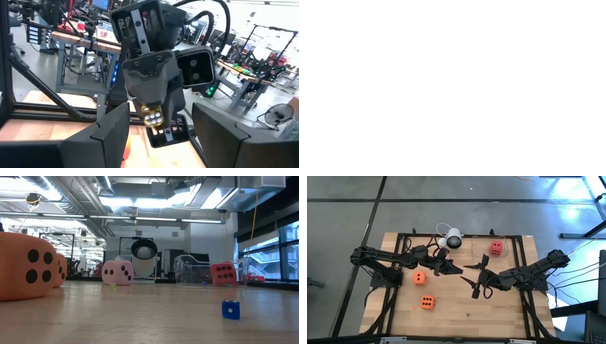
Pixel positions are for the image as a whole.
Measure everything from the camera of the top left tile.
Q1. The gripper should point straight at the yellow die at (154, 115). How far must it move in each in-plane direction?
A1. Needs 0.6 cm left and 0.5 cm down to point at the yellow die at (154, 115).

